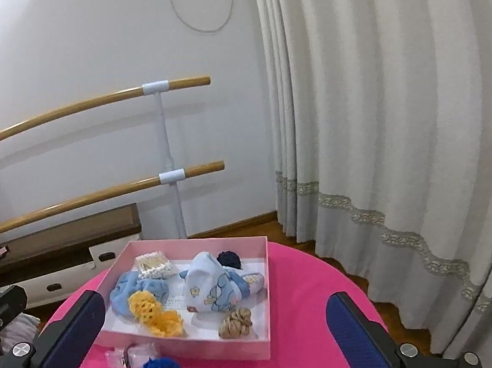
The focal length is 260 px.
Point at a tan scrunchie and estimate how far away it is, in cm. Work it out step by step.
Pixel: (237, 326)
Edges: (221, 324), (251, 321)
Span in pixels = sqrt((251 - 221)^2 + (324 - 321)^2) = 30 px
Real span ≈ 4.2 cm
Distance from the camera = focal length * real span / span in pixels = 260 * 4.2 / 30 = 36.4 cm
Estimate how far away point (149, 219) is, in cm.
181.7
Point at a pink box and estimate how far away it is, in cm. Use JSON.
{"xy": [203, 343], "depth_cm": 31.1}
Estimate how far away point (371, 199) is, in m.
1.109
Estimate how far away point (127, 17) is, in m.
1.196
